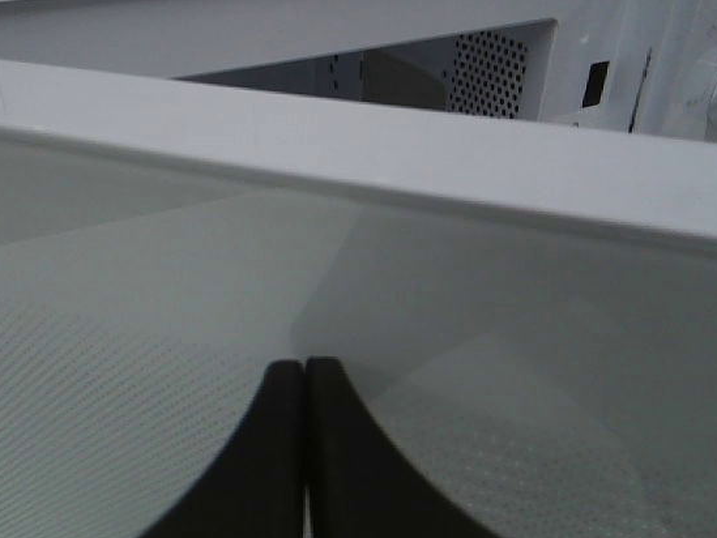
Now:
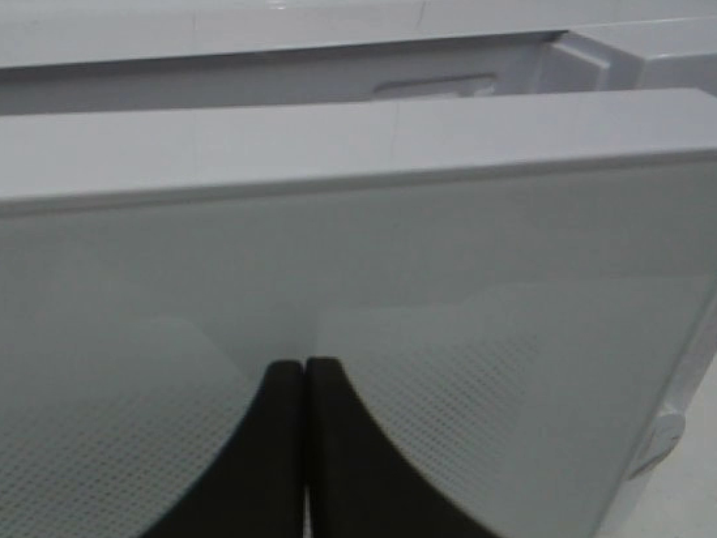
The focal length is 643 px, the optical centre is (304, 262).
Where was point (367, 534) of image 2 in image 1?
on the gripper
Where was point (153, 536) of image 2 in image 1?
on the gripper
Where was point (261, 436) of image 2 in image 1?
on the gripper
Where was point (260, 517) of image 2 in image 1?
on the gripper
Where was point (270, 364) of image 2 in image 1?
on the gripper
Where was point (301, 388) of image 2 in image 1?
on the gripper
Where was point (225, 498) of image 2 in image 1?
on the gripper
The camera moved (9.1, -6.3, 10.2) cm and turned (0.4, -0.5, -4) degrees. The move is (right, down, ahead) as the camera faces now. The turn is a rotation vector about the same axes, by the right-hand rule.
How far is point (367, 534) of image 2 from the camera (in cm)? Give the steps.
Same point in image 1: it moves with the camera, so can't triangulate
Estimated depth ≈ 6.7 cm
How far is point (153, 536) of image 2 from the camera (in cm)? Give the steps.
Same point in image 1: it moves with the camera, so can't triangulate
Estimated depth ≈ 6.8 cm
